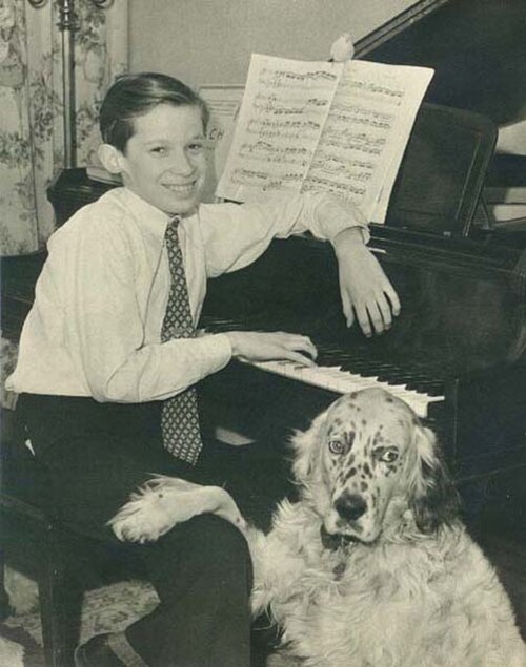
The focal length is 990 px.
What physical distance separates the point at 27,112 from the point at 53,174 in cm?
26

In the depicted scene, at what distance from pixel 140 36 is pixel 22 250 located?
3.05ft

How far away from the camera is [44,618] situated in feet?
6.51

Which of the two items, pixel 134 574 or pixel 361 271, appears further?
pixel 134 574

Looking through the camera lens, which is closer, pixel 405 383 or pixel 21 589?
pixel 405 383

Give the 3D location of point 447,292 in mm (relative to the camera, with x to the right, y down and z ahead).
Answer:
(386, -86, 2074)

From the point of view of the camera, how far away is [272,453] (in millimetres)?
2305

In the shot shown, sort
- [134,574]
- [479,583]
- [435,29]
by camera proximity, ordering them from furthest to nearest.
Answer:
1. [134,574]
2. [435,29]
3. [479,583]

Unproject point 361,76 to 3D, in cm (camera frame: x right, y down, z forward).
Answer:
(22, -58, 225)

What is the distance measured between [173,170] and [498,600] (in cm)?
106

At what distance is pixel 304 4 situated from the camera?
10.6 ft

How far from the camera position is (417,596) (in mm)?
1799

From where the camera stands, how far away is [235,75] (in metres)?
3.47

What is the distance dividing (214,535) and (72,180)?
1.38 metres

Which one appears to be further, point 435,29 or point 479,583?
point 435,29

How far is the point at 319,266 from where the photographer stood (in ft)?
7.51

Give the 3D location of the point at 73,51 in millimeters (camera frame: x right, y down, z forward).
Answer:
(-651, -967, 3402)

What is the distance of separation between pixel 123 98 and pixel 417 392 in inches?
33.1

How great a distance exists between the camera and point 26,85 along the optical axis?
3.37 m

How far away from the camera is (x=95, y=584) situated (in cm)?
256

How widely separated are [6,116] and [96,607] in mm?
1725

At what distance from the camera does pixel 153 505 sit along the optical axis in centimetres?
185

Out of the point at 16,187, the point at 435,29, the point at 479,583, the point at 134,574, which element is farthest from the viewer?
the point at 16,187
